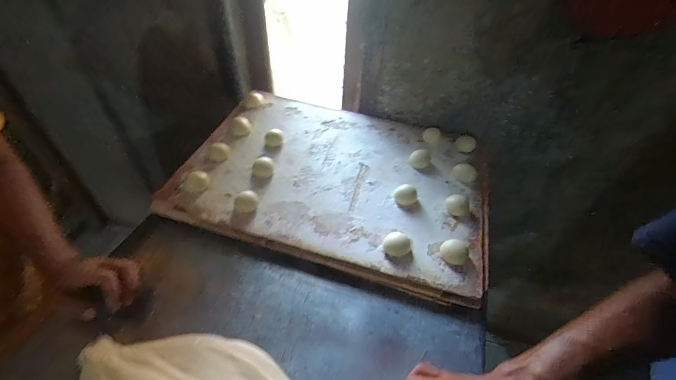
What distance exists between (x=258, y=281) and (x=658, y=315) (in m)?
0.518

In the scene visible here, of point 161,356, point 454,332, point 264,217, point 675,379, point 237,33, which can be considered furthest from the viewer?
point 237,33

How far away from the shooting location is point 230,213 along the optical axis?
60.2cm

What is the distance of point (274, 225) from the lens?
58.9 cm

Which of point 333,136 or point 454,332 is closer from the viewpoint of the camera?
point 454,332

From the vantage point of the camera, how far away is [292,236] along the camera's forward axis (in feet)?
1.887

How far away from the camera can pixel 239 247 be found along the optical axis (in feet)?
1.887

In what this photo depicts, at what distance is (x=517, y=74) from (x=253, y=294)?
2.131ft

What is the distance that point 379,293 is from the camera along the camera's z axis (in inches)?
21.15

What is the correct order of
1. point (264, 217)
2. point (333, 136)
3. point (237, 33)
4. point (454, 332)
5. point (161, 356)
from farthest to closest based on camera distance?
point (237, 33)
point (333, 136)
point (264, 217)
point (454, 332)
point (161, 356)

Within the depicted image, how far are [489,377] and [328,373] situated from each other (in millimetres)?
206

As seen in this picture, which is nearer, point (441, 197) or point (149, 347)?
point (149, 347)

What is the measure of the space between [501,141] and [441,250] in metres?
0.362

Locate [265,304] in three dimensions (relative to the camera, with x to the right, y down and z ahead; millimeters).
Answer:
(-114, 180, 515)

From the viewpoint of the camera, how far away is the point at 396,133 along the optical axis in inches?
30.79

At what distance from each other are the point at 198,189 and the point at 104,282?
21.6cm

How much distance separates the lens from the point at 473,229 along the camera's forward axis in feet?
1.982

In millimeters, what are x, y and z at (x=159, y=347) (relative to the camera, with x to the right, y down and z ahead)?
(-248, 220, 456)

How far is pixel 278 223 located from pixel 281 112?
0.366 metres

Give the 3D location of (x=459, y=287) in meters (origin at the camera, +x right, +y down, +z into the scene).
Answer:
(0.194, 0.155, 0.522)

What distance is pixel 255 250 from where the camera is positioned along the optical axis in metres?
0.570

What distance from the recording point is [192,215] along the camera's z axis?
601 millimetres

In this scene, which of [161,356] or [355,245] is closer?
[161,356]
